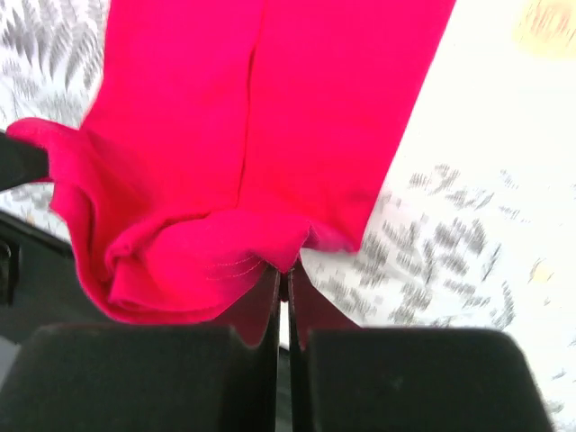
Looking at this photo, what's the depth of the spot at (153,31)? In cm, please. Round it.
24
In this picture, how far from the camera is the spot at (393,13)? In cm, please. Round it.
19
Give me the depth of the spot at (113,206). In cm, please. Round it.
19
